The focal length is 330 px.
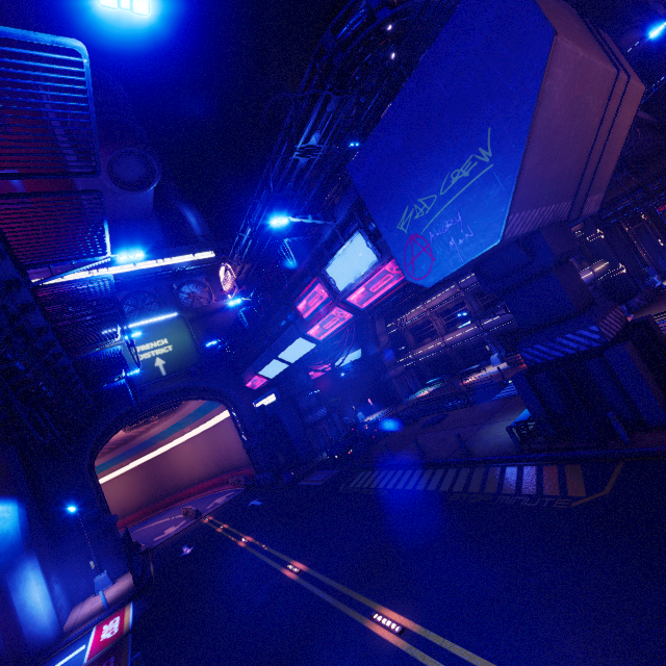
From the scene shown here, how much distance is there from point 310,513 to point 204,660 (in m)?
8.53

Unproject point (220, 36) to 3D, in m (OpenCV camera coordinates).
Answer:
(-17.28, -45.31, 50.97)

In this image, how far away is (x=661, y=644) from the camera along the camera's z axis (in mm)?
5297

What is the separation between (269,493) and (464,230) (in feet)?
84.2

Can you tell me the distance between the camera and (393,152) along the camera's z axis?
39.6ft

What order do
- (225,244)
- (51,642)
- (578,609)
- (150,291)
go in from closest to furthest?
(578,609)
(51,642)
(150,291)
(225,244)

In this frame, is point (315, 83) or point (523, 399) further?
point (315, 83)

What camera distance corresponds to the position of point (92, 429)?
26797 mm

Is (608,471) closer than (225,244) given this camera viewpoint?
Yes

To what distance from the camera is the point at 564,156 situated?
11039 mm

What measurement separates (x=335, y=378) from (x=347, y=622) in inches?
1245

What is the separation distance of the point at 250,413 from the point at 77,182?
110ft

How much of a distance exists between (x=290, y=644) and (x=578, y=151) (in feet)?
59.3

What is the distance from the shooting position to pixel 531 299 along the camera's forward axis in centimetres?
1301

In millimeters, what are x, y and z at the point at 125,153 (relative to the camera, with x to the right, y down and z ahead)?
(-19882, -17191, 31891)

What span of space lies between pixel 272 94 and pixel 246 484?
2041 inches

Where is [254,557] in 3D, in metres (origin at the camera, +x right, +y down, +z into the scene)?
(-3.88, 11.08, 16.45)

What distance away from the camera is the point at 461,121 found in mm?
10000

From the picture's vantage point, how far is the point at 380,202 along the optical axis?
13.2 m

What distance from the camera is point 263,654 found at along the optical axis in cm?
948

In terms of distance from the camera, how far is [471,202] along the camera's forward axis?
34.4 feet

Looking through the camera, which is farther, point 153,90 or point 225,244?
point 153,90

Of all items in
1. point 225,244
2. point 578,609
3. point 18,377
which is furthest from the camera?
point 225,244
